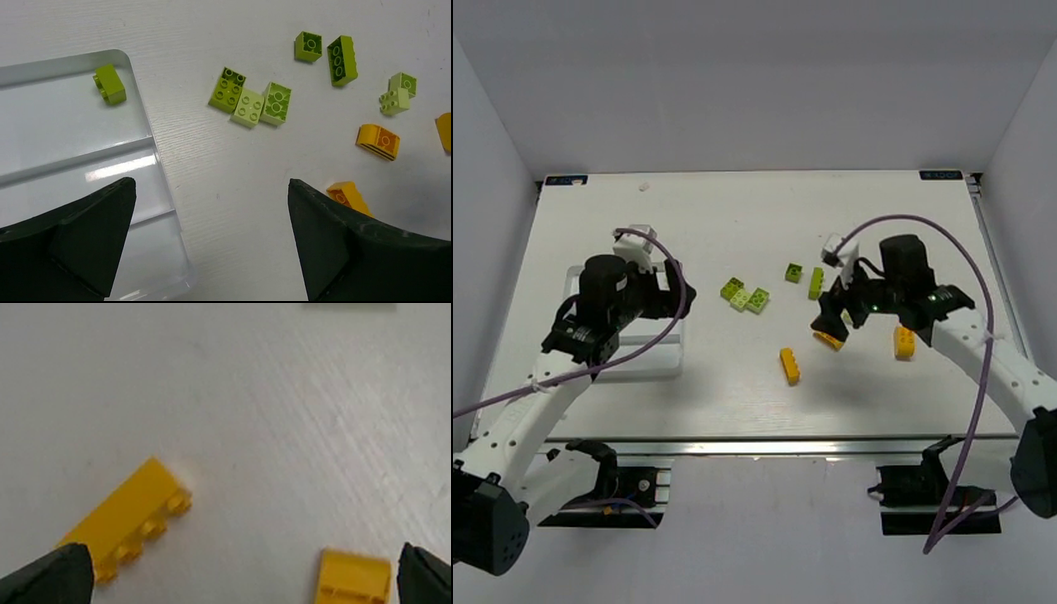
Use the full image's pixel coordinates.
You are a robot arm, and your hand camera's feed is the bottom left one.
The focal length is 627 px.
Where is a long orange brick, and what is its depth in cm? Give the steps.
Pixel: (127, 521)
Opposite edges: (105, 497), (148, 543)
Size in pixels = sqrt((148 - 105)^2 + (543 - 497)^2) = 63 px
Physical size: about 2.9 cm
Distance = focal length * physical size / size in pixels = 627 * 2.9 / 63 = 28.9 cm
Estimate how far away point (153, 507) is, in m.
0.28
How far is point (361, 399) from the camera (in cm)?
30.6
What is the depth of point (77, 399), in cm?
31.5
